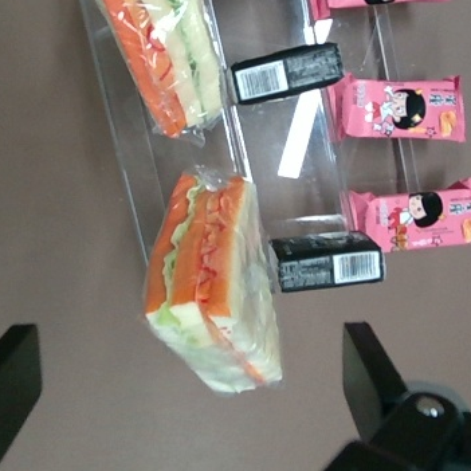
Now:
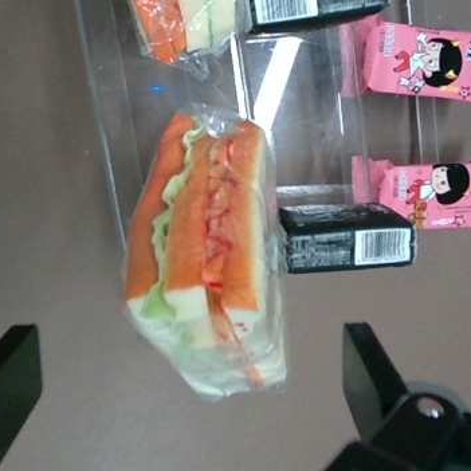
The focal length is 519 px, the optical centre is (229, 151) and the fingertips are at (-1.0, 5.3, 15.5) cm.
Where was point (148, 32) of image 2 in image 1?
[157, 118]
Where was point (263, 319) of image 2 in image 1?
[240, 324]
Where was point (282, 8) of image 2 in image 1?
[259, 86]
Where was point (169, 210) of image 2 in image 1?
[175, 249]
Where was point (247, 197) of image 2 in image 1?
[230, 238]
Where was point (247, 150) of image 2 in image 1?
[233, 201]
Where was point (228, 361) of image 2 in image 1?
[226, 358]
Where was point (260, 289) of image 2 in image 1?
[235, 302]
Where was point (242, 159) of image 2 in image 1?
[228, 208]
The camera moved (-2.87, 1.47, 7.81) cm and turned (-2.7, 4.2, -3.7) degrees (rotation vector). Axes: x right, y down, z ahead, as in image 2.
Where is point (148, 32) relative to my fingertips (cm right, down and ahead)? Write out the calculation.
In image 1: (157, 118)
Lens distortion: small
Corrected for the turn = (157, 118) rotated by (2.7, -4.2, 3.7) degrees = (121, 87)
Disparity in y = 87 − 32 = 55 px
Pixels from centre = 87 − 151 = -64 px
Depth = (focal length × move down − pixels from centre × move ahead) / disparity = (519 × 1.47 − (-64) × 7.81) / 55 = (762.93 − (-499.84)) / 55 = 1262.77 / 55 = 23.0 cm
Right of the camera = (x − centre x) × depth / focal length = (148 − 229) × 23.0 / 519 = -3.6 cm
Down from the camera = (y − centre y) × depth / focal length = (32 − 151) × 23.0 / 519 = -5.3 cm
From the fingertips = (right, down, depth) − fingertips = (-3.6, -5.3, 23.0) − (-1.0, 5.3, 15.5) = (-2.6, -10.6, 7.5) cm
Between the fingers? no
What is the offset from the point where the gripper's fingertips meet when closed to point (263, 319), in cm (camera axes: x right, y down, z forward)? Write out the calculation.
In image 1: (240, 324)
Lens distortion: small
Corrected for the turn = (240, 324) rotated by (2.7, -4.2, 3.7) degrees = (192, 297)
Disparity in x = 192 − 263 = -71 px
Pixels from centre = 192 − 229 = -37 px
Depth = (focal length × move right − pixels from centre × move ahead) / disparity = (519 × (-2.87) − (-37) × 7.81) / (-71) = (-1489.53 − (-288.97)) / (-71) = -1200.56 / (-71) = 16.9 cm
Right of the camera = (x − centre x) × depth / focal length = (263 − 229) × 16.9 / 519 = 1.1 cm
Down from the camera = (y − centre y) × depth / focal length = (319 − 151) × 16.9 / 519 = 5.5 cm
From the fingertips = (right, down, depth) − fingertips = (1.1, 5.5, 16.9) − (-1.0, 5.3, 15.5) = (2.1, 0.2, 1.4) cm
Between the fingers? maybe
